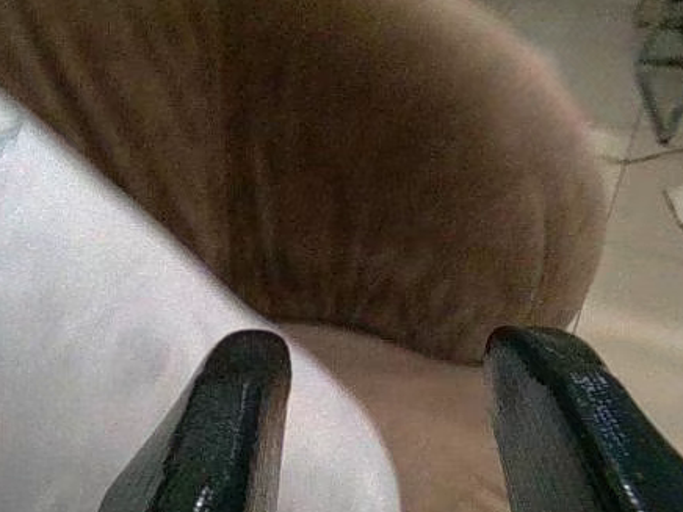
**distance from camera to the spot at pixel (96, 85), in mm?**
I'd say 474mm.

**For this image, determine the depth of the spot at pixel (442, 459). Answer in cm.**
It's about 44.0cm away.

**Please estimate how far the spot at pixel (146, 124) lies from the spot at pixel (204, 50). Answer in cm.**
Somewhere around 7.0cm.

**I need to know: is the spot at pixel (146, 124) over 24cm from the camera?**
yes

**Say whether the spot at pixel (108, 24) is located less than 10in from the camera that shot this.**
no

